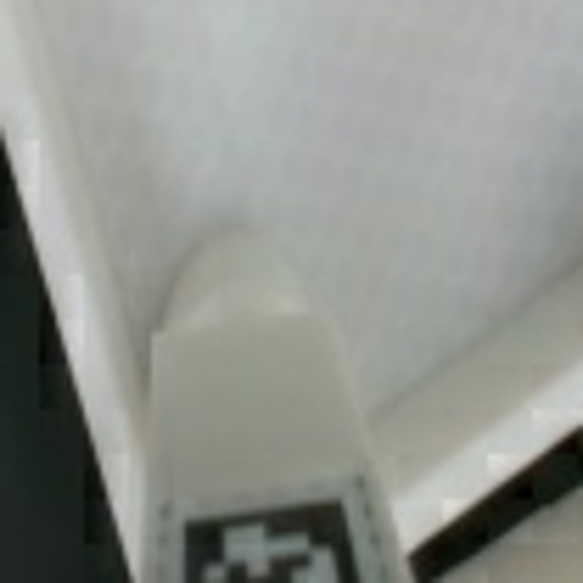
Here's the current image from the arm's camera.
Distance from camera: which is greater, the spot at pixel (434, 518) or the spot at pixel (383, 535)? As for the spot at pixel (434, 518) and the spot at pixel (383, 535), the farther away is the spot at pixel (434, 518).
What's the z-distance of the spot at pixel (524, 64) from the camera? Looking through the camera, the spot at pixel (524, 64) is about 18.6 cm away.
Is the spot at pixel (92, 238) nearer than 30 cm to the camera or not? yes
What's the distance to the spot at pixel (47, 311) from the camera position? The depth at the spot at pixel (47, 311) is 18.5 cm.
